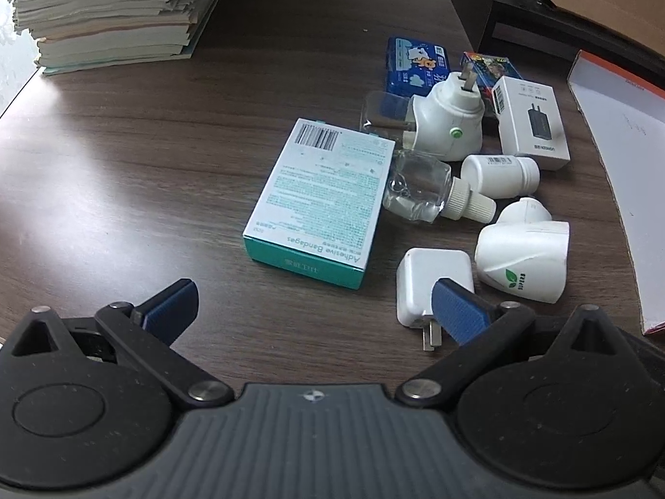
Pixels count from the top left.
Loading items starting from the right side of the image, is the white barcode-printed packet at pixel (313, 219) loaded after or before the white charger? after
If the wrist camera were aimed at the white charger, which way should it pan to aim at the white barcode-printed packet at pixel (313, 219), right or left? left
